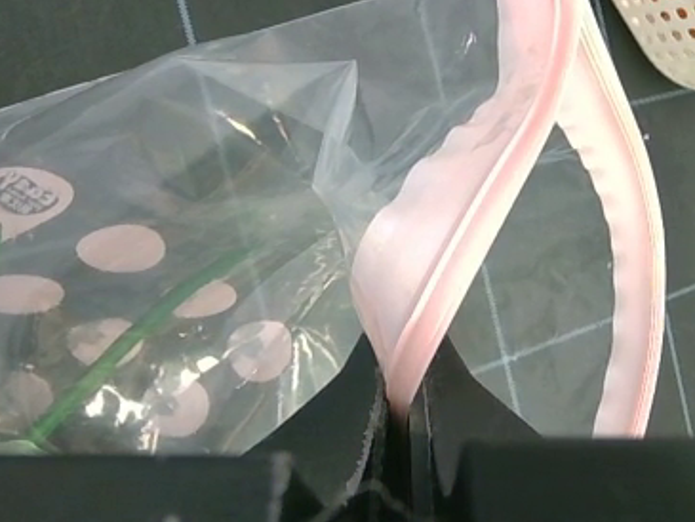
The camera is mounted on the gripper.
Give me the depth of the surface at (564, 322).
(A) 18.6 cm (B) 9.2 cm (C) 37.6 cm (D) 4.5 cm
C
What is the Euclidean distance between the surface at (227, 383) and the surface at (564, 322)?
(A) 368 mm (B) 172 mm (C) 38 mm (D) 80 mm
B
